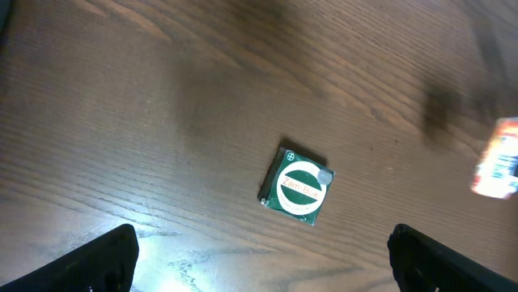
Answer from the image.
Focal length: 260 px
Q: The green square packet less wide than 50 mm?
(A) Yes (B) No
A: (B)
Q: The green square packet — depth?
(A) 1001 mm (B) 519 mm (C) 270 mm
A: (C)
